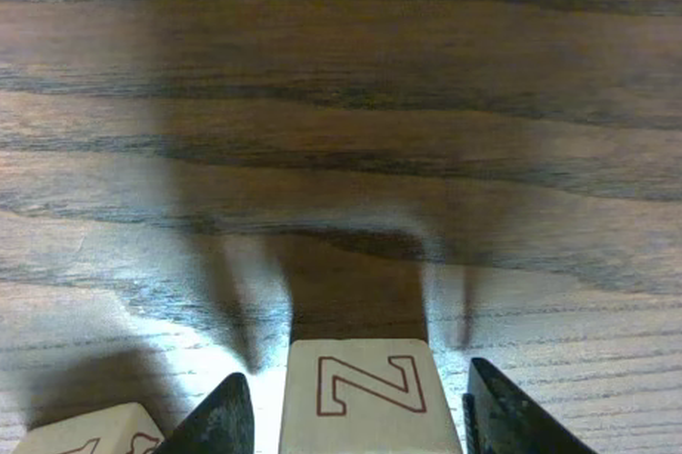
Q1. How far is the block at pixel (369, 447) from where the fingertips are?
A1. About 0.7 in

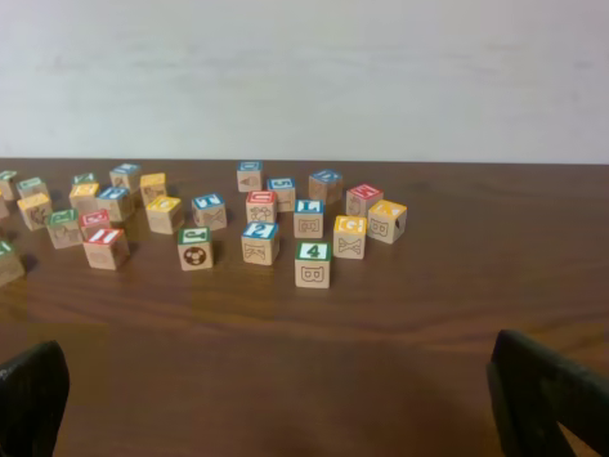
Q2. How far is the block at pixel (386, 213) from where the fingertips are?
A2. About 13.7 in

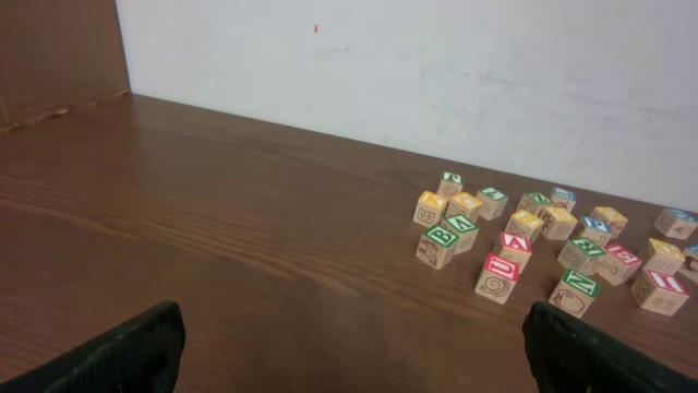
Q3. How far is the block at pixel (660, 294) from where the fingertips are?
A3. About 15.8 in

